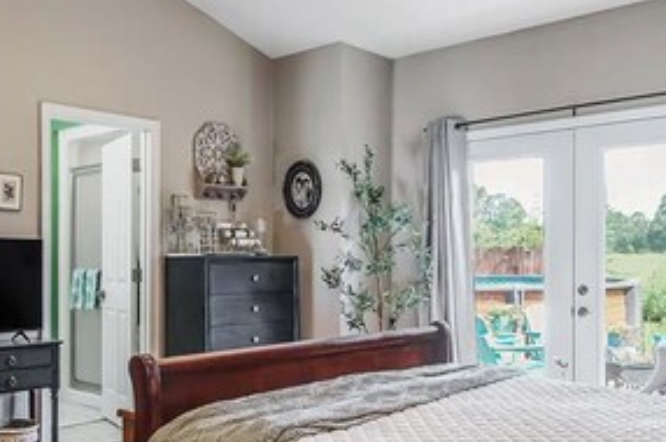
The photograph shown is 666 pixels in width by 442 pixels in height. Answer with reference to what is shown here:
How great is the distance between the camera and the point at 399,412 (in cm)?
230

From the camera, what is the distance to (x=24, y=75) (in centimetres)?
454

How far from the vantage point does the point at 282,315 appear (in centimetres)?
534

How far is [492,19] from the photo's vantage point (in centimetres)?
505

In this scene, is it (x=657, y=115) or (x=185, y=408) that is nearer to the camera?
(x=185, y=408)

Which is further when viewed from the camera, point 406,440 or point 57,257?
point 57,257

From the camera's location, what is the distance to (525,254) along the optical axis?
16.9 ft

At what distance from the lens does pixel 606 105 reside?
474cm

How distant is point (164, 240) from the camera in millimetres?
5225

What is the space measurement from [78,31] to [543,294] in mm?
3409

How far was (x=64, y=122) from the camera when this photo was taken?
15.9 feet

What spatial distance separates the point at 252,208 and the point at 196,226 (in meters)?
0.58

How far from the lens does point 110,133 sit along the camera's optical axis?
238 inches

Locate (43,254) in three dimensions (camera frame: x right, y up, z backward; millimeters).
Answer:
(-1679, -201, -4367)

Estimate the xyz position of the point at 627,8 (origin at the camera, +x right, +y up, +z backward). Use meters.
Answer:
(1.75, 1.26, -4.71)

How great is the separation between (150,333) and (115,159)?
55.9 inches

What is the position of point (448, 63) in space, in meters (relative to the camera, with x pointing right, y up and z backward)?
(0.81, 1.10, -5.53)

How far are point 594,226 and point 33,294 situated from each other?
338cm

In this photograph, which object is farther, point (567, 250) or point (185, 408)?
point (567, 250)

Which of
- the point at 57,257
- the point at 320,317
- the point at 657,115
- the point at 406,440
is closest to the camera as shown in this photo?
the point at 406,440

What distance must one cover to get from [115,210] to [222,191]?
89 centimetres

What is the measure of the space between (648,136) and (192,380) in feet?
11.1

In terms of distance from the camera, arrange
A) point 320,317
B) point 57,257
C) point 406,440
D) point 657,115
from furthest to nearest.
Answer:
point 57,257
point 320,317
point 657,115
point 406,440
